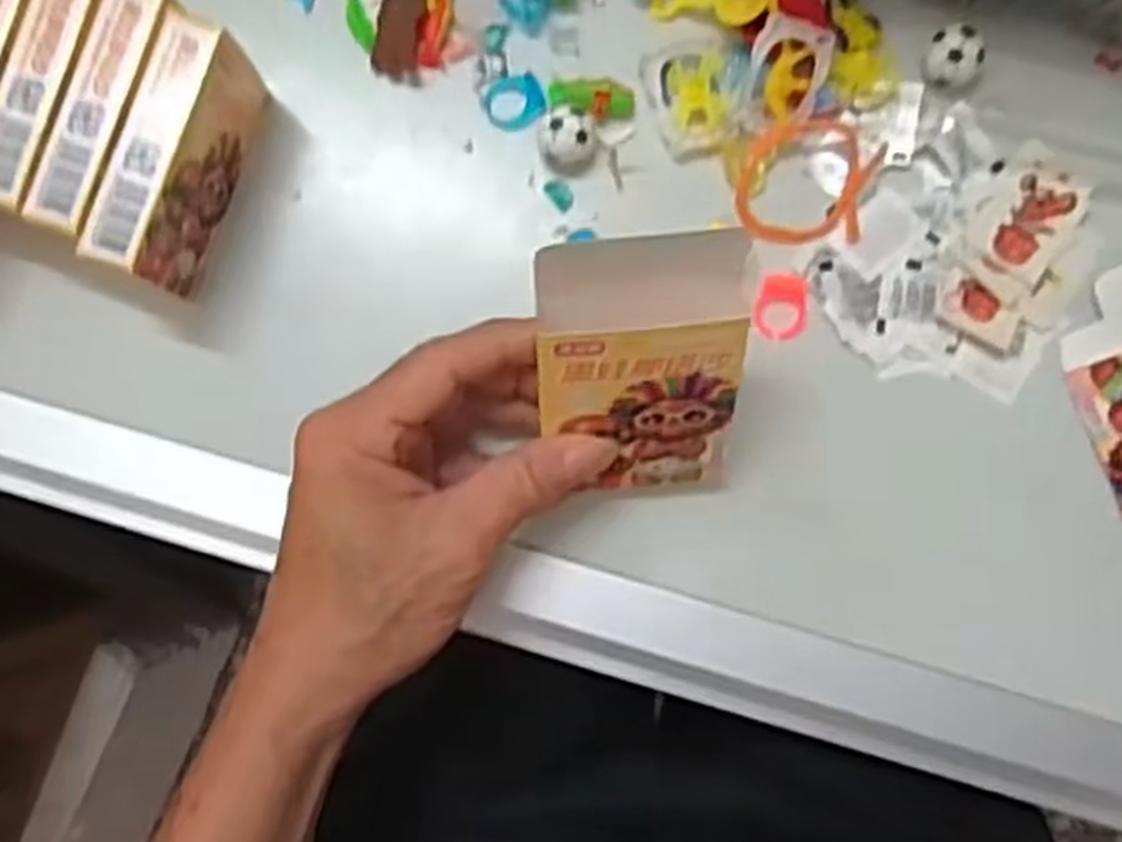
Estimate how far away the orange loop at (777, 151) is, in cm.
40.5
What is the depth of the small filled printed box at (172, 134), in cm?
39.2
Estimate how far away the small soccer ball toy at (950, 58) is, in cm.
40.2
